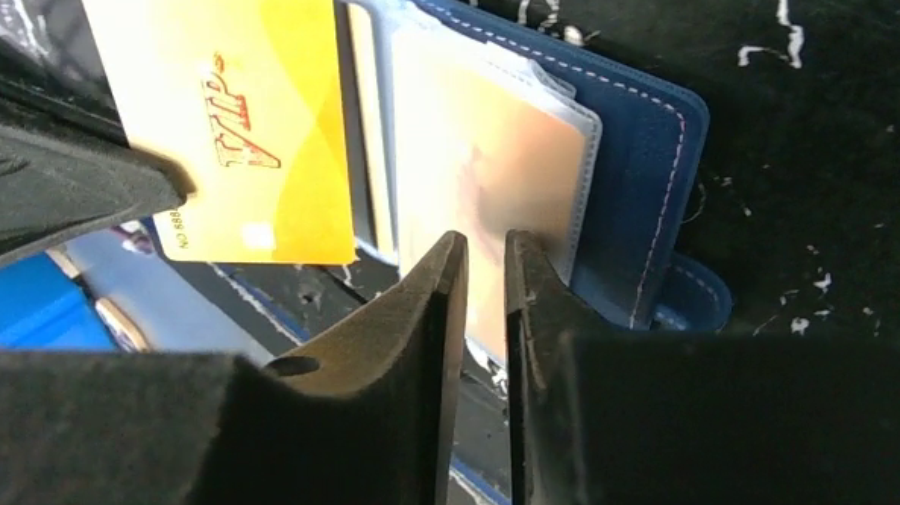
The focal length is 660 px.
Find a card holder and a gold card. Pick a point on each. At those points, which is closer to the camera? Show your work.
Card holder: at (651, 114), depth ≈ 12.2 cm
Gold card: at (219, 46), depth ≈ 15.3 cm
Compare the depths: 12.2 < 15.3
Answer: card holder
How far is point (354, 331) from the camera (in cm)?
8.8
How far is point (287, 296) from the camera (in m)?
0.32
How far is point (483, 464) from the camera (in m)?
0.28
